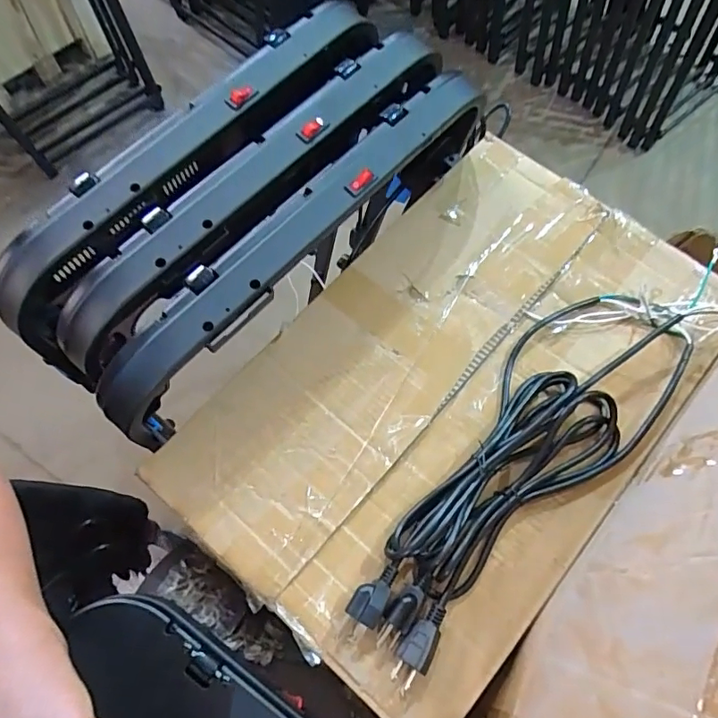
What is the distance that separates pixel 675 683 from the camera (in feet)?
0.798

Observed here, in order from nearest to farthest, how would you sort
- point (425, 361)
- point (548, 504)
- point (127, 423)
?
point (127, 423)
point (548, 504)
point (425, 361)

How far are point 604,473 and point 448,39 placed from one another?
195.1 cm

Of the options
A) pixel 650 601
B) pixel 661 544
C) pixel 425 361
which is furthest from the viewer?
pixel 425 361

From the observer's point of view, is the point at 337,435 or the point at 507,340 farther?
the point at 507,340

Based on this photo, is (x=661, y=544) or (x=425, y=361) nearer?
(x=661, y=544)

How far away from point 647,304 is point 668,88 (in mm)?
1613

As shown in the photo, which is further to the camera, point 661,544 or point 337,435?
point 337,435

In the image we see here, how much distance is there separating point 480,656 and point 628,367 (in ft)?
1.000

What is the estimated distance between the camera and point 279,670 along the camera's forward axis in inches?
18.04

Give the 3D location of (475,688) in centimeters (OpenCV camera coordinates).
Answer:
(9.2, 26.2, 39.5)

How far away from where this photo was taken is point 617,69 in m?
1.771

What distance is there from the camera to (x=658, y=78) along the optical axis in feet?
5.630

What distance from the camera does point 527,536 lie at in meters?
0.450

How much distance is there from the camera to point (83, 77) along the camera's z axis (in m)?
1.996

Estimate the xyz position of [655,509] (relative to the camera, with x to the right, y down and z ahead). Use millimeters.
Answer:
(218, 112, 380)

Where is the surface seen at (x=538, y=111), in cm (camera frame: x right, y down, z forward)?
(62.3, -85.5, 185.4)

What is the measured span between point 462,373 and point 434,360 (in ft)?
0.098

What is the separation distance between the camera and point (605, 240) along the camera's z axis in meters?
0.565

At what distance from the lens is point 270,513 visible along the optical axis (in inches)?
17.63

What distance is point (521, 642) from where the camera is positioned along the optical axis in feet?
1.378

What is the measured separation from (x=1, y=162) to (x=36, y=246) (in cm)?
178.2

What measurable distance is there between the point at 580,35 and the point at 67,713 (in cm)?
218.6
